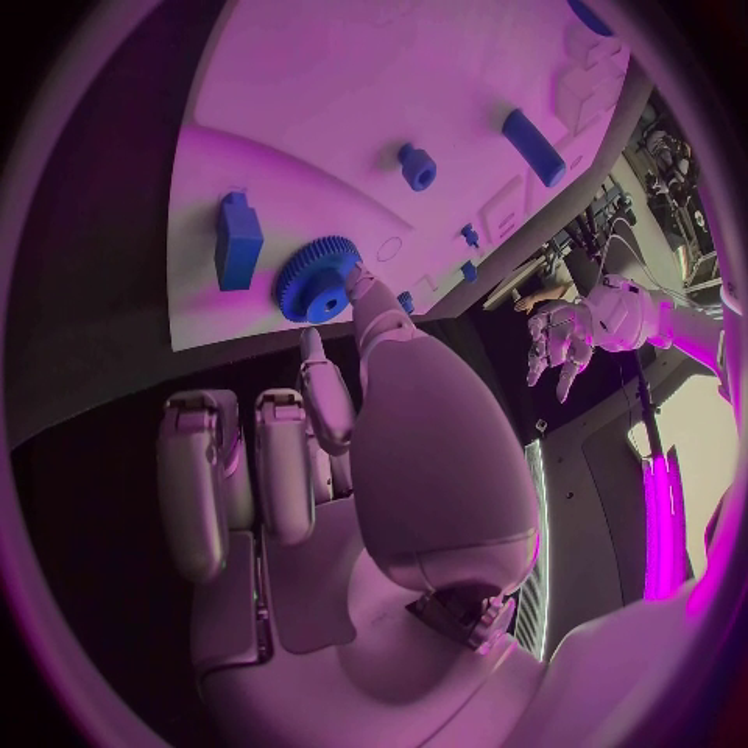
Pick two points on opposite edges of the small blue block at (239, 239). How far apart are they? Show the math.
True span ≈ 3.2 cm
Edge pixels: (239, 192), (239, 290)
Span in the image = 290 − 192 = 98 px
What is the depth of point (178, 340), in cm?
10.4
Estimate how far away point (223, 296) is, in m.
0.10
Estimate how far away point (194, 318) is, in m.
0.10
